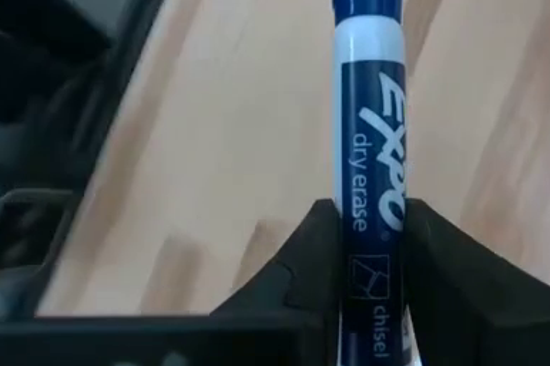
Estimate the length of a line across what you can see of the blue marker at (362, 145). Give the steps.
True span ≈ 1.4 cm
Edges: (335, 146), (405, 145)
Span in the image = √((405 − 335)² + (146 − 145)²) = 70 px
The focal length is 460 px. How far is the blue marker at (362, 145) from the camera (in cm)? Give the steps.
Depth = focal length × true span ÷ span in the image = 460 × 1.4 ÷ 70 = 9.2 cm
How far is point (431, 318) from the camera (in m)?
0.08
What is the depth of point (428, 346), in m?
0.08
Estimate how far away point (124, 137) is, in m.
0.25
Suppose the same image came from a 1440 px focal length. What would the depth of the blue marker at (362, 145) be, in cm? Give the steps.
Depth = focal length × true span ÷ span in the image = 1440 × 1.4 ÷ 70 = 28.8 cm
